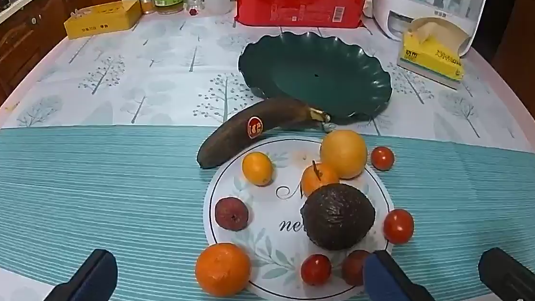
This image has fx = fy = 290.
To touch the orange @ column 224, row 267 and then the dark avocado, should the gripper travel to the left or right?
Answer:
right
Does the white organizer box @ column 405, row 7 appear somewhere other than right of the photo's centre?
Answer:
no
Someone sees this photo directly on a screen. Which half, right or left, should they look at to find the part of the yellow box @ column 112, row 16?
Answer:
left
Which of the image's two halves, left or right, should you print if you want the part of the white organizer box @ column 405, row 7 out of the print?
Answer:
left
